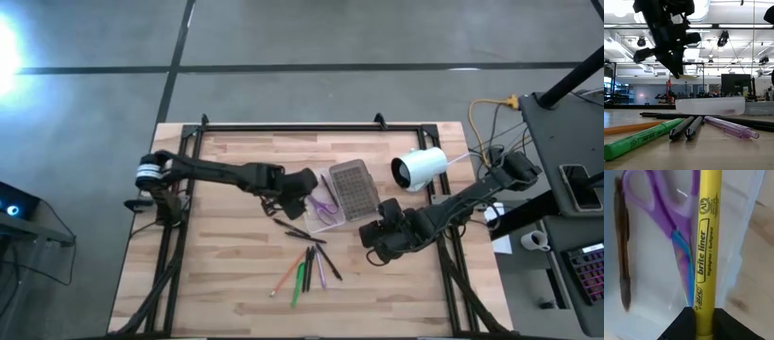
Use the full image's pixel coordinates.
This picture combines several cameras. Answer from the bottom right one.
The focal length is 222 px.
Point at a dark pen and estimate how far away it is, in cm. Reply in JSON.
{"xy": [622, 249], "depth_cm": 22.7}
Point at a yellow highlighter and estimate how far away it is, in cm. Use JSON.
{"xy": [704, 249], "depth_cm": 9.3}
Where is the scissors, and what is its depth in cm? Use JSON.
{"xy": [669, 215], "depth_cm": 18.8}
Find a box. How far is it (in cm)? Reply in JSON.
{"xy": [743, 215], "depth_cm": 17.2}
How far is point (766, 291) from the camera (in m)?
0.187
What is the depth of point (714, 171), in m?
0.088
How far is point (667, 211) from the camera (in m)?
0.188
